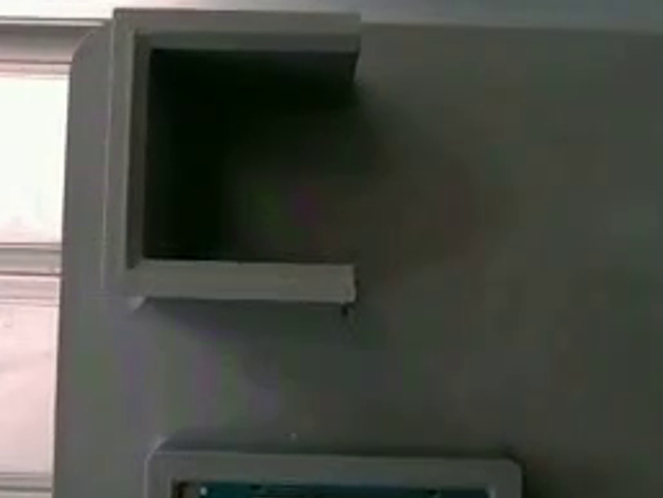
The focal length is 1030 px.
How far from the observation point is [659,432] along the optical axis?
17.3 centimetres

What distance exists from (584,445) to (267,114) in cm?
7.6

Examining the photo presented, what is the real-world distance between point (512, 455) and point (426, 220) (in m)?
0.041

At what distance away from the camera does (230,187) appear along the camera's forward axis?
0.171 metres

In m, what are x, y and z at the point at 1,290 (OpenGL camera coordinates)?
(-0.059, -0.007, -0.179)

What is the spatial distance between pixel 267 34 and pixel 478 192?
0.053 m

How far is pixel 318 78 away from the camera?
154mm

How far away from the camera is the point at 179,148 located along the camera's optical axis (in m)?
0.158

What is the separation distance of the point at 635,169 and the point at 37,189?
0.103 meters

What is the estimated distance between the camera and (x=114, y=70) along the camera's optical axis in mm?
132

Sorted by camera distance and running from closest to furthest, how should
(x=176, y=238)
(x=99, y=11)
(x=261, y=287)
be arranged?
(x=261, y=287) → (x=176, y=238) → (x=99, y=11)

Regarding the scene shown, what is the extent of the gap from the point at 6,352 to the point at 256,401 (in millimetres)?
45

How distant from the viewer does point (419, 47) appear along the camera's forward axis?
17.4cm

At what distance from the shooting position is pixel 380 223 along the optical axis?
0.566 ft

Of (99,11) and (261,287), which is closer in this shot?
(261,287)

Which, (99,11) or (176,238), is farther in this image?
(99,11)

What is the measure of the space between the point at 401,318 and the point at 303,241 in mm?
21

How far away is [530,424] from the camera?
0.565ft

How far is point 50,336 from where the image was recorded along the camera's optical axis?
177mm

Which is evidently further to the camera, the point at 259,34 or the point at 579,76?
the point at 579,76

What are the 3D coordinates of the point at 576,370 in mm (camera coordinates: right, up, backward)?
(41, -20, -173)

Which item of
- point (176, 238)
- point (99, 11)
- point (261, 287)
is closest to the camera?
point (261, 287)

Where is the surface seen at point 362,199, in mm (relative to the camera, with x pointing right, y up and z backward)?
(5, 8, -173)
